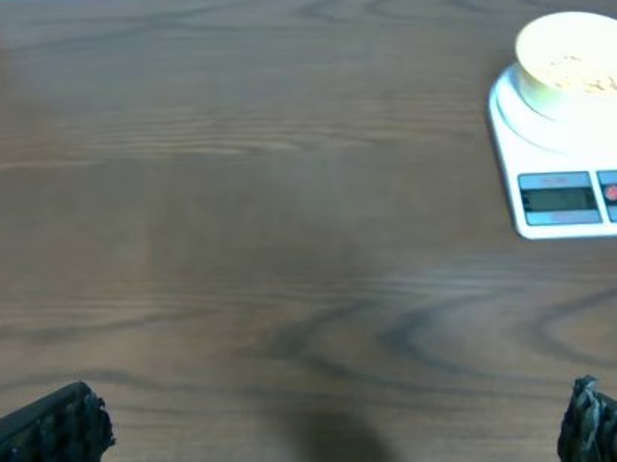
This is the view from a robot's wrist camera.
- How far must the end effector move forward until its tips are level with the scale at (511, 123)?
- 40.1 cm.
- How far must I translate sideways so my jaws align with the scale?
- 16.8 cm to the right.
